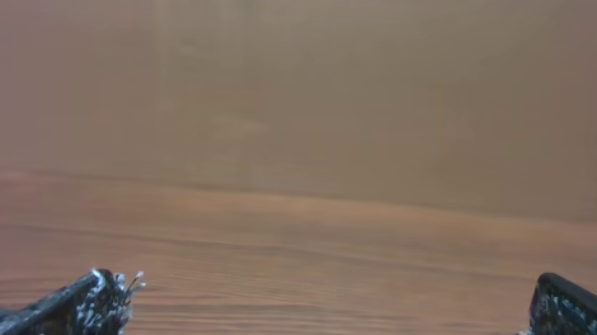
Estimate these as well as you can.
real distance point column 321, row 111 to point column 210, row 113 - 17.4 cm.
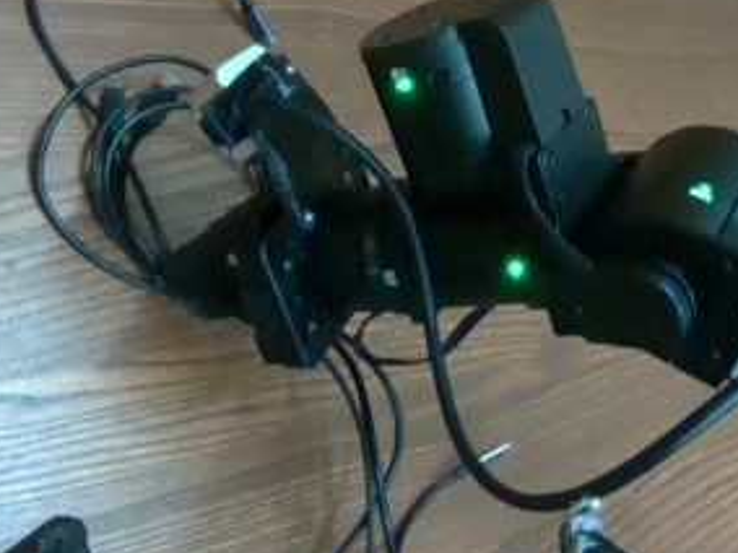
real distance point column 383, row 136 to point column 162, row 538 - 31.4 cm.
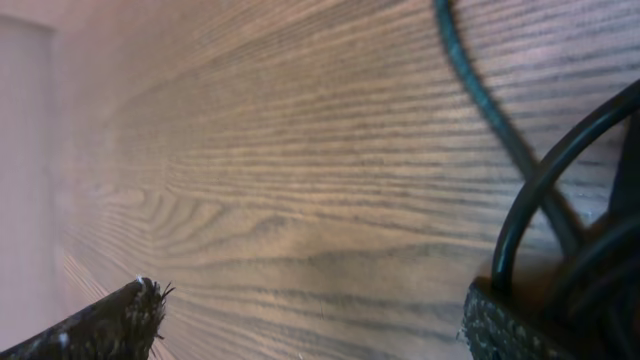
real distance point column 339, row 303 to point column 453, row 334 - 4.7 cm.
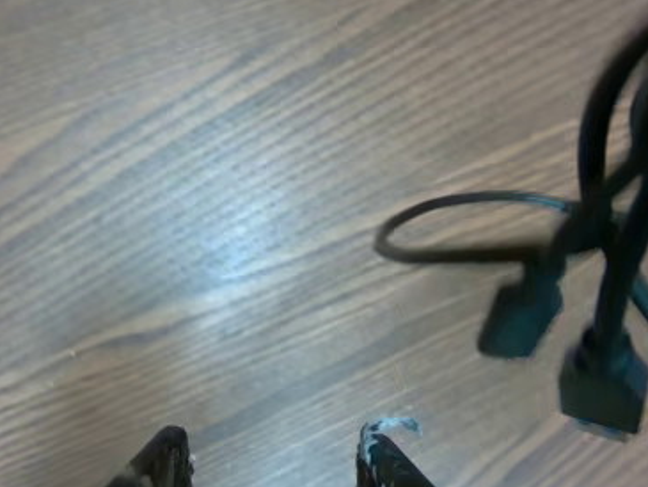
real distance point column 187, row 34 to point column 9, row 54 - 10.2 cm.
